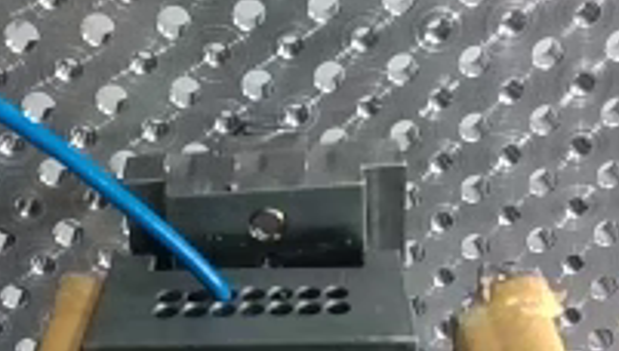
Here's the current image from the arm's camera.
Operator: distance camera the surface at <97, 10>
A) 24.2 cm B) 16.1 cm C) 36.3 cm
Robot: A
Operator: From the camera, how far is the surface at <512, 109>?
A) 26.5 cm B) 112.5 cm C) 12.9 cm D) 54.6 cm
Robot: A
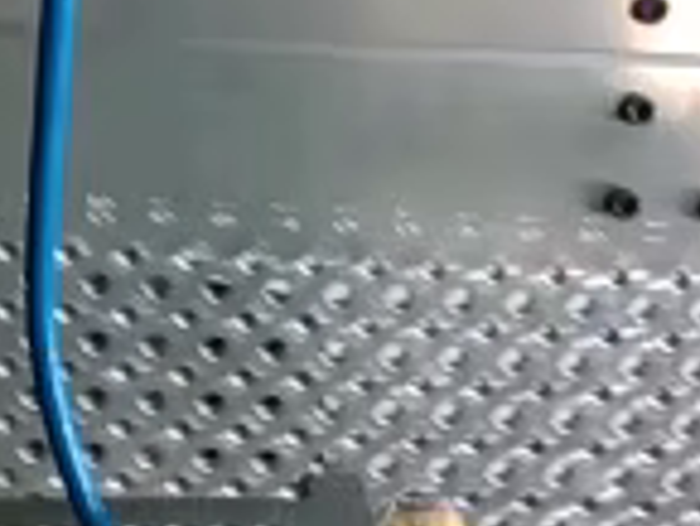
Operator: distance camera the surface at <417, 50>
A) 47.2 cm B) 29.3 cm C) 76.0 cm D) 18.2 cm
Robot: A
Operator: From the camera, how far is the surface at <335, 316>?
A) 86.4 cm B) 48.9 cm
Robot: B
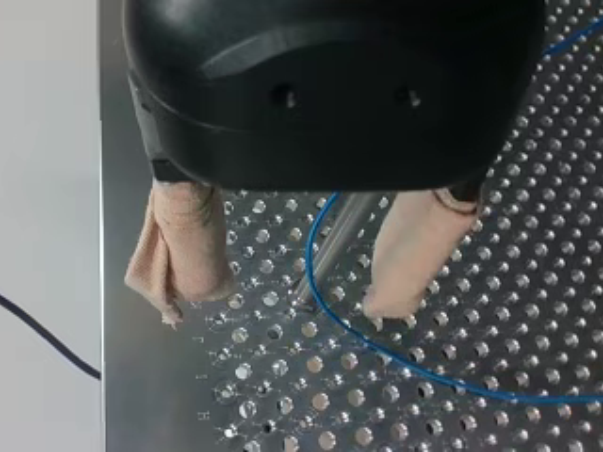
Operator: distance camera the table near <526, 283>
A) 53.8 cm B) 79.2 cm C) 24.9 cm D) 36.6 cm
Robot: D
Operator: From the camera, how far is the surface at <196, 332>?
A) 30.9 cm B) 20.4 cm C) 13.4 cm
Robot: A
